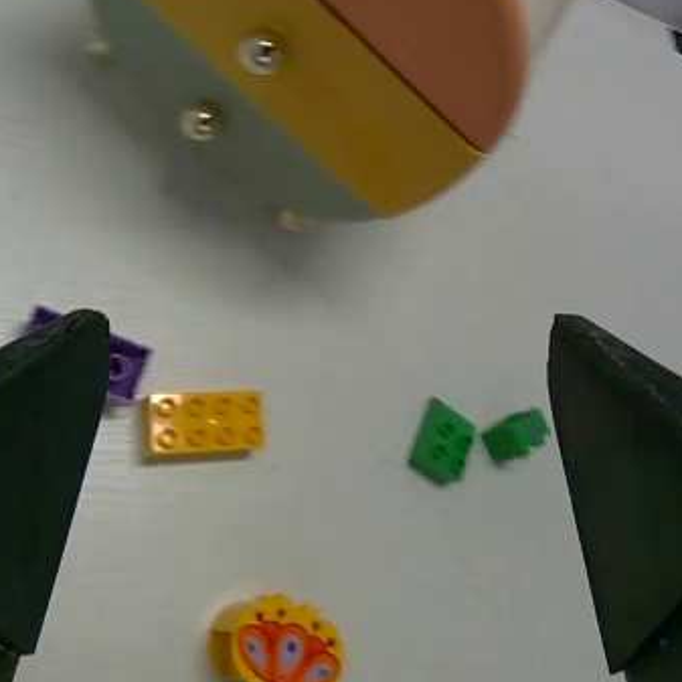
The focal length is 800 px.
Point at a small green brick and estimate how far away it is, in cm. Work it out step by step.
Location: (442, 446)
Opposite edges: (431, 478), (455, 412)
Size in the image = √((455 − 431)² + (478 − 412)²) = 70 px
Real size ≈ 4.4 cm
Depth = focal length × real size ÷ size in the image = 800 × 4.4 ÷ 70 = 50.3 cm
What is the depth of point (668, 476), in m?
0.091
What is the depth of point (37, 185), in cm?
43.9
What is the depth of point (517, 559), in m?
0.518
